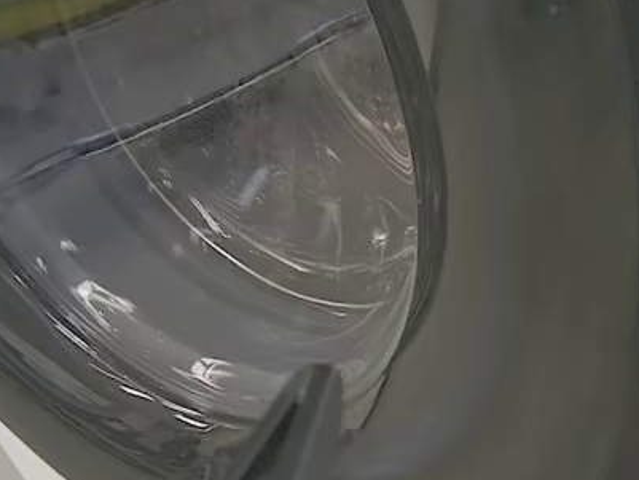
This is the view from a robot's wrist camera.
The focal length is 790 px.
Input: Camera-to-spot at pixel (112,171) range (centimeters)? Just the number.
Output: 43.0
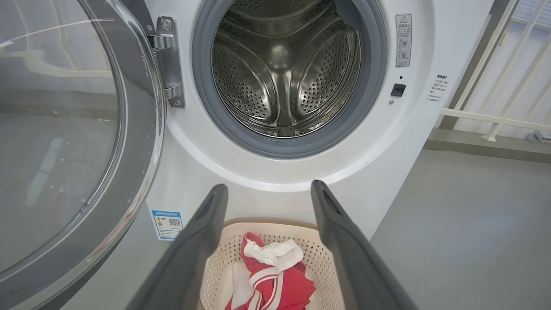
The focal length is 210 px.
Input: Camera-to-spot at pixel (80,199) range (centimeters)? Just the number.
Output: 22.0
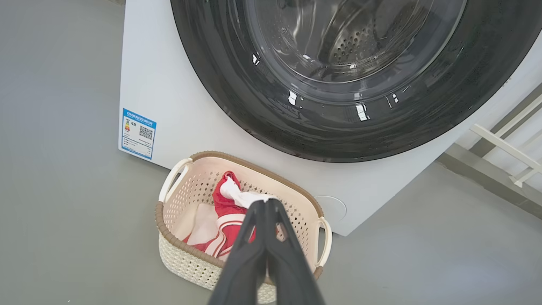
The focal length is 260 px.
Input: Camera-to-spot at pixel (83,191) range (centimeters)? Just the number.
Output: 48.2
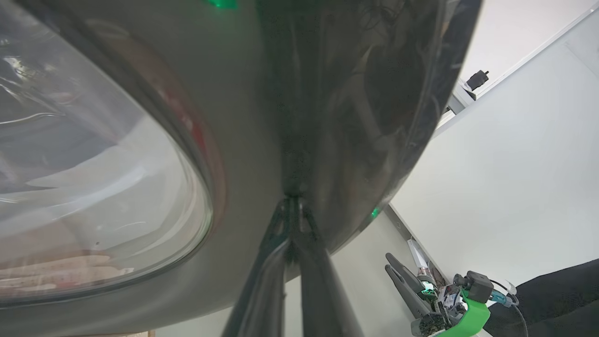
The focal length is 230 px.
Input: Camera-to-spot at pixel (462,118) range (centimeters)? Just the number.
Output: 116.2
